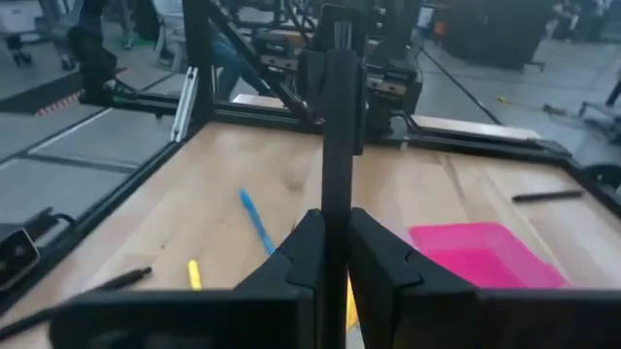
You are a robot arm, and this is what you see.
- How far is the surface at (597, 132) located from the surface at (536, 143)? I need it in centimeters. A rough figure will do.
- 341 centimeters
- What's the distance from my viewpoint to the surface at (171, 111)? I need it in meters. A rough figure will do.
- 0.66 meters
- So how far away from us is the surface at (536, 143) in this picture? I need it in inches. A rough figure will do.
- 26 inches
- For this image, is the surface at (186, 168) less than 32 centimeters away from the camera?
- Nope
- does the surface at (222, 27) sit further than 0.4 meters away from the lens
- Yep
